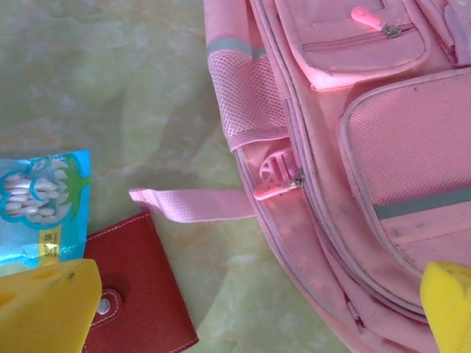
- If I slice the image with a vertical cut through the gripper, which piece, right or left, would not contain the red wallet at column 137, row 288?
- right
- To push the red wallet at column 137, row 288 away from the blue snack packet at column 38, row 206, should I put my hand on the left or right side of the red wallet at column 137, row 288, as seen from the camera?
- left
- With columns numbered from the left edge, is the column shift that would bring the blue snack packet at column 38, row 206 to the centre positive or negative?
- positive
